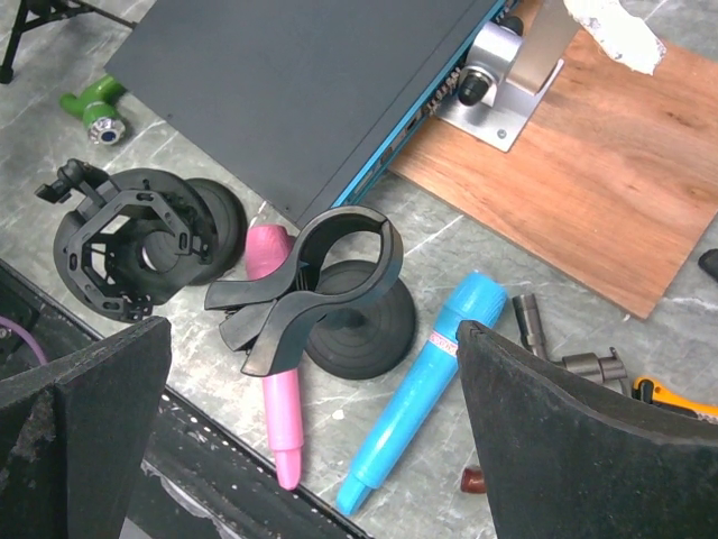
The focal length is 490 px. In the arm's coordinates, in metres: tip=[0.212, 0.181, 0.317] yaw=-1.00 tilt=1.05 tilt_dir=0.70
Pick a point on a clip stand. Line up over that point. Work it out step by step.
Clip stand: pixel (344, 326)
Going straight down, the gripper lands at: (396, 341)
Offset right in the picture: about -0.046 m
Offset up in the picture: about 0.014 m
Picture right, in the arm's axes = (cos(yaw), sin(yaw)) = (cos(-1.00), sin(-1.00)) = (0.540, -0.841)
Picture up, in the arm's axes = (-sin(yaw), cos(yaw)) = (0.841, 0.540)
Move = offset right * picture right + offset up * picture up = -0.046 * (0.540, -0.841) + 0.014 * (0.841, 0.540) = (-0.013, 0.046) m
Target = tip + move = (0.212, 0.181) + (-0.013, 0.046) = (0.199, 0.227) m
Length of the move = sqrt((-0.013)^2 + 0.046^2) = 0.048 m
Lined up before moving (within 0.02 m)? 0.048 >= 0.02, so no
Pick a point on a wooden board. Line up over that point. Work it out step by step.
Wooden board: pixel (631, 156)
Going straight down, the gripper lands at: (396, 341)
Offset right in the picture: about 0.205 m
Offset up in the picture: about 0.156 m
Picture right, in the arm's axes = (cos(yaw), sin(yaw)) = (cos(-1.00), sin(-1.00)) = (0.540, -0.841)
Picture up, in the arm's axes = (-sin(yaw), cos(yaw)) = (0.841, 0.540)
Move = offset right * picture right + offset up * picture up = 0.205 * (0.540, -0.841) + 0.156 * (0.841, 0.540) = (0.242, -0.088) m
Target = tip + move = (0.212, 0.181) + (0.242, -0.088) = (0.454, 0.093) m
Length of the move = sqrt(0.242^2 + (-0.088)^2) = 0.258 m
Lined up before moving (within 0.02 m)? 0.258 >= 0.02, so no
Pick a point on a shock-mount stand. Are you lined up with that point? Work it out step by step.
Shock-mount stand: pixel (130, 243)
Going straight down, the gripper lands at: (396, 341)
Offset right in the picture: about -0.183 m
Offset up in the picture: about 0.071 m
Picture right, in the arm's axes = (cos(yaw), sin(yaw)) = (cos(-1.00), sin(-1.00)) = (0.540, -0.841)
Picture up, in the arm's axes = (-sin(yaw), cos(yaw)) = (0.841, 0.540)
Move = offset right * picture right + offset up * picture up = -0.183 * (0.540, -0.841) + 0.071 * (0.841, 0.540) = (-0.039, 0.192) m
Target = tip + move = (0.212, 0.181) + (-0.039, 0.192) = (0.173, 0.373) m
Length of the move = sqrt((-0.039)^2 + 0.192^2) = 0.196 m
Lined up (within 0.02 m)? 0.196 >= 0.02, so no
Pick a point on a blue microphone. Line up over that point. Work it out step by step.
Blue microphone: pixel (423, 387)
Going straight down, the gripper lands at: (396, 341)
Offset right in the picture: about 0.023 m
Offset up in the picture: about -0.038 m
Picture right, in the arm's axes = (cos(yaw), sin(yaw)) = (cos(-1.00), sin(-1.00)) = (0.540, -0.841)
Picture up, in the arm's axes = (-sin(yaw), cos(yaw)) = (0.841, 0.540)
Move = offset right * picture right + offset up * picture up = 0.023 * (0.540, -0.841) + (-0.038) * (0.841, 0.540) = (-0.020, -0.040) m
Target = tip + move = (0.212, 0.181) + (-0.020, -0.040) = (0.192, 0.141) m
Length of the move = sqrt((-0.020)^2 + (-0.040)^2) = 0.045 m
Lined up before moving (within 0.02 m)? 0.045 >= 0.02, so no
